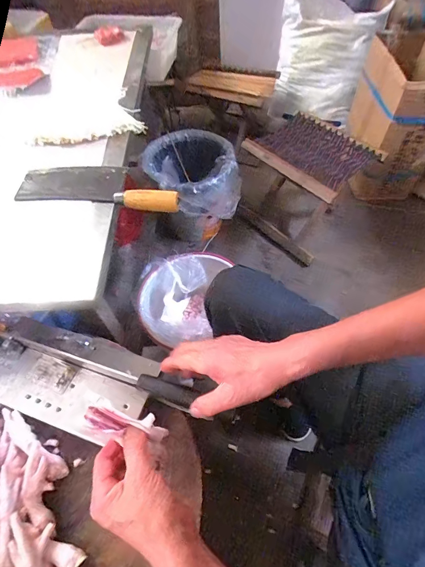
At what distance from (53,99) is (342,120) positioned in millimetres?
1153

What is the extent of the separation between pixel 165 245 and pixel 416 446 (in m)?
0.943

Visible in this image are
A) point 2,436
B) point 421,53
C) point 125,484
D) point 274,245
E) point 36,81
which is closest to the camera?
point 125,484

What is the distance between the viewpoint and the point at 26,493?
0.419 metres

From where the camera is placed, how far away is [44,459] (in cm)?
44.0

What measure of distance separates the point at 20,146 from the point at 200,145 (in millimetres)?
518

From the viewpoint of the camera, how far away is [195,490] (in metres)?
0.438

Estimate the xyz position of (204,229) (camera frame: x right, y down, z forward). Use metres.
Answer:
(-0.025, -0.178, 1.095)

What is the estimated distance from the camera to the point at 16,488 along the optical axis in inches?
16.71

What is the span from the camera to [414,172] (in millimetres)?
1056

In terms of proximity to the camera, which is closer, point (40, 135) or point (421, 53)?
point (40, 135)

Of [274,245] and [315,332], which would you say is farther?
[274,245]

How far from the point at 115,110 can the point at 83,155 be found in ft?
0.358

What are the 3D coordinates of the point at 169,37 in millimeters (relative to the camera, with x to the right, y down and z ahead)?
(-138, -792, 1063)

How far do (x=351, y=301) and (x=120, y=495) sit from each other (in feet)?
2.781

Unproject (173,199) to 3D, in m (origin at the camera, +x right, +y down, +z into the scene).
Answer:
(-0.059, -0.126, 0.494)

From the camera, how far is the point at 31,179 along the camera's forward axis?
54.4cm

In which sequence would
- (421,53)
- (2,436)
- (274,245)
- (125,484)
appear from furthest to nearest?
(421,53) > (274,245) > (2,436) > (125,484)

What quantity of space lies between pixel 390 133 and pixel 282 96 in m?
0.430

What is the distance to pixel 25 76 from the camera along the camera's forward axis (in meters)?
0.710

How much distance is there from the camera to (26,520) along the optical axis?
0.412m

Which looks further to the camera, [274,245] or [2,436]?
[274,245]

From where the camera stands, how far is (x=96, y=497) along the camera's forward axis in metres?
0.314
